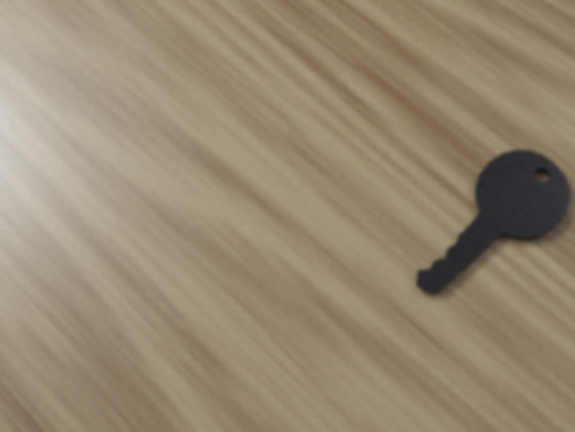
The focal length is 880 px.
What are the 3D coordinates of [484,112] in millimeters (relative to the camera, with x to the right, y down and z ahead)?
(56, -29, 248)

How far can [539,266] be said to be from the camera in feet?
0.76

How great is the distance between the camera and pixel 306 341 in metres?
0.23

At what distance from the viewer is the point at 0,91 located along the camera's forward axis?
0.896 feet

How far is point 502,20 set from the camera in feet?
0.84

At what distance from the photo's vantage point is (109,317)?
245 millimetres

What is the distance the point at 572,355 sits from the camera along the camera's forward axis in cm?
22.4

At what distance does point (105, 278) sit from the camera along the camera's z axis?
249 millimetres

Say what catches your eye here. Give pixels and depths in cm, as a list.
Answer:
- key (504, 212): 23.5 cm

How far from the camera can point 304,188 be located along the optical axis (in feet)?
0.82

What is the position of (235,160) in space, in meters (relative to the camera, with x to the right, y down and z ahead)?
(-0.015, -0.016, 0.255)
